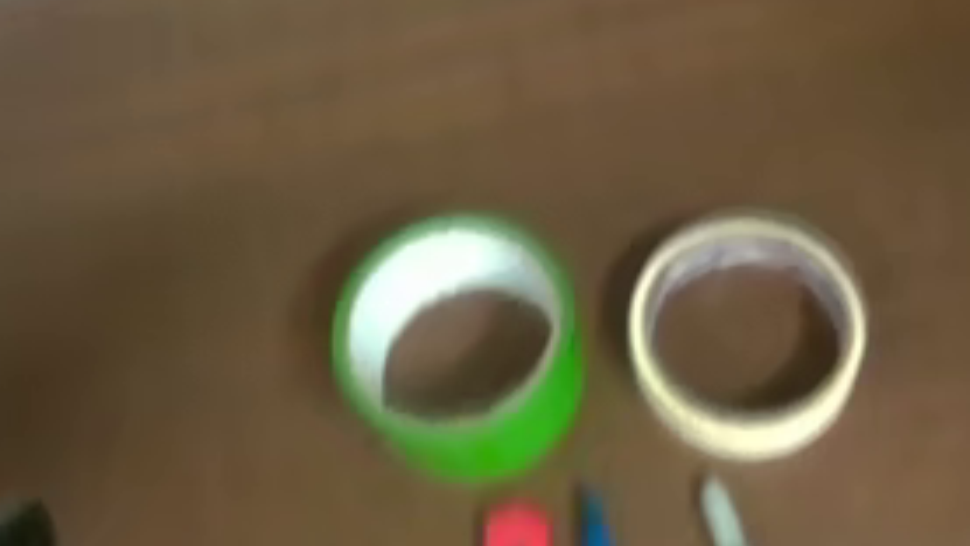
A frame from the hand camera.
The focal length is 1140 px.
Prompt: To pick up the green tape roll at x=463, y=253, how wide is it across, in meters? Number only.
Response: 0.099

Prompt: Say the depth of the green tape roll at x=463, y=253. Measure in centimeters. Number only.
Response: 45.3

